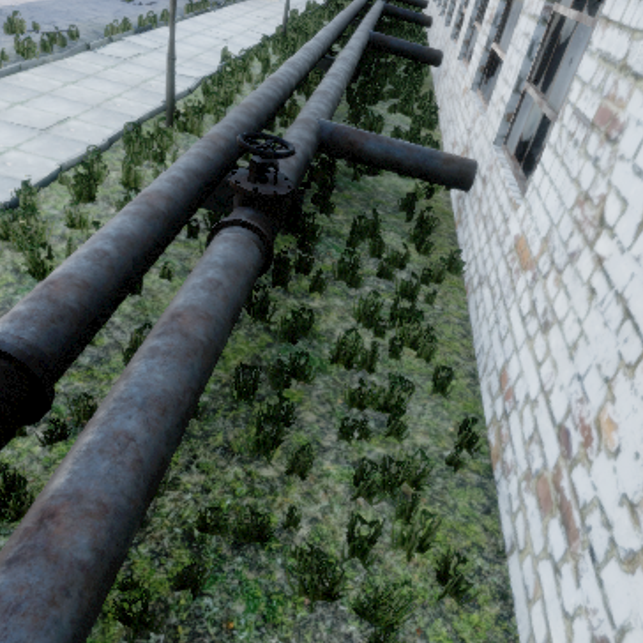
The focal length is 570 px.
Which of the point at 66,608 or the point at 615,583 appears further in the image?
the point at 615,583

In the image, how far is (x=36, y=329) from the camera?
4269mm

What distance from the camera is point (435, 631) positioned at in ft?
13.6

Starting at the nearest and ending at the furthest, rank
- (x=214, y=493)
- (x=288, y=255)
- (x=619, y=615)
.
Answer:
(x=619, y=615) < (x=214, y=493) < (x=288, y=255)

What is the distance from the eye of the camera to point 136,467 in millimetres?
3467

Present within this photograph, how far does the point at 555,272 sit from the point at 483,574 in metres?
2.87

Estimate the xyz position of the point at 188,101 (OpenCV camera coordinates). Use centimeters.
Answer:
(-279, -466, 1269)

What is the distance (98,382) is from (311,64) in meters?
12.0

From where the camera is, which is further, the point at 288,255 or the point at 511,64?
the point at 511,64

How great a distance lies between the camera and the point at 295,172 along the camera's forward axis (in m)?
8.17

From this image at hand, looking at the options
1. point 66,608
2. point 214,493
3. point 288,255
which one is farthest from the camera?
point 288,255

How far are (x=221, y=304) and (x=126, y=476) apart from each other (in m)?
1.99

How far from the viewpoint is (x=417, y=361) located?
7039mm

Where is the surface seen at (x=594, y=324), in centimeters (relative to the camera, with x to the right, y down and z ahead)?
(215, 3, 428)

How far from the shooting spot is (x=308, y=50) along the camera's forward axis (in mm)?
15503

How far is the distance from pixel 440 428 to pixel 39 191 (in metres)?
6.75

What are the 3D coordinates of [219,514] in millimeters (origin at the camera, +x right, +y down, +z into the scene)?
(-828, 1623, 4703)

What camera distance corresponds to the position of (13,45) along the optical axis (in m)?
14.6

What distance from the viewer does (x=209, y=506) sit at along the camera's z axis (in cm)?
476

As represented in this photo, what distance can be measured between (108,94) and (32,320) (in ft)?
33.9

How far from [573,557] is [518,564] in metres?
0.92

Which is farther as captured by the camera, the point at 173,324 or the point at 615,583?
the point at 173,324

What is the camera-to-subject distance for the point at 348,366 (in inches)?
259
